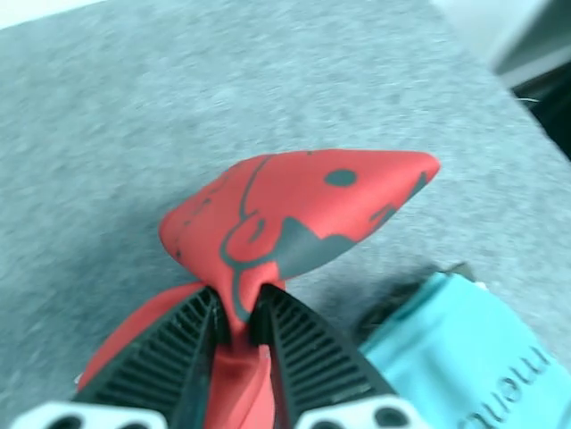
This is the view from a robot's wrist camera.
[INFO] nearer to lens (the folded teal shirt near column 446, row 349 / the spot at pixel column 113, row 151): The folded teal shirt near column 446, row 349
[INFO] depth to the spot at pixel column 281, row 365: 9.1 centimeters
[INFO] the spot at pixel column 466, row 243 depth value: 34.0 centimeters
[INFO] depth of the spot at pixel column 137, row 402: 8.0 centimeters
[INFO] the spot at pixel column 28, row 147 ↔ the folded teal shirt near column 446, row 349 distance: 34.1 centimeters
[INFO] the spot at pixel column 28, row 147 camera range: 32.8 centimeters
